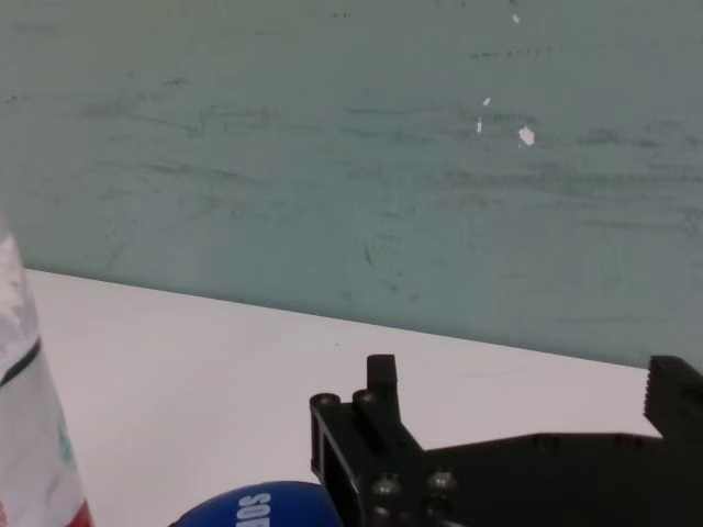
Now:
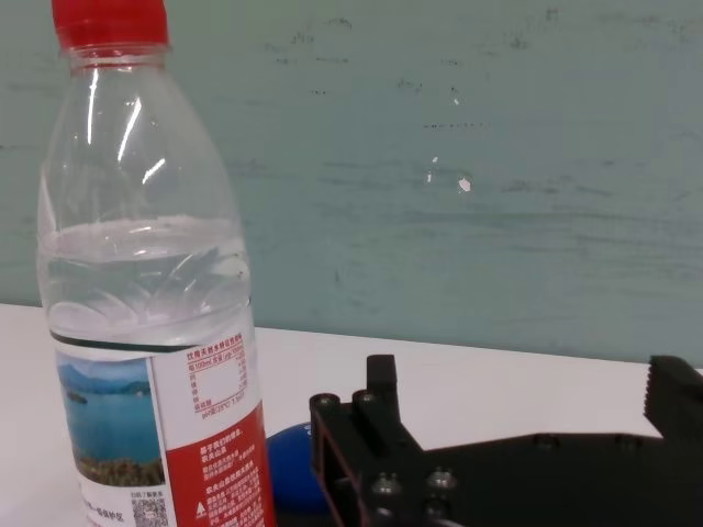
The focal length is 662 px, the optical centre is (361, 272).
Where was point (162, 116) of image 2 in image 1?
out of view
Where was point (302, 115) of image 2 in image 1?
[320, 48]
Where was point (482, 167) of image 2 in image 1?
[551, 111]
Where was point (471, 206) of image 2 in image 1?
[536, 165]
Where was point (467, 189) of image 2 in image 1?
[530, 142]
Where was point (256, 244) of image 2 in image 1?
[274, 211]
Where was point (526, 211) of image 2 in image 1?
[612, 172]
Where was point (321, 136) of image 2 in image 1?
[343, 75]
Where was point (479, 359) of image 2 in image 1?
[540, 369]
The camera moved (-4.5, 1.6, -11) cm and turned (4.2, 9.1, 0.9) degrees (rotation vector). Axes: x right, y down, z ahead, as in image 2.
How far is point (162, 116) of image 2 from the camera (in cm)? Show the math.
In image 1: out of view, so can't triangulate
Depth ≈ 20.1 cm
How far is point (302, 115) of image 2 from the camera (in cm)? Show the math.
In image 1: (320, 48)
Lens distortion: small
Without the rotation = (320, 48) rotated by (-4.2, -9.1, -0.9) degrees = (211, 98)
Parallax in x = 211 - 302 = -91 px
Pixels from centre = 211 - 361 = -150 px
Depth = (focal length × move right - pixels from centre × move ahead) / parallax = (662 × (-4.5) - (-150) × (-11)) / (-91) = (-2979 - 1650) / (-91) = -4629 / (-91) = 50.9 cm
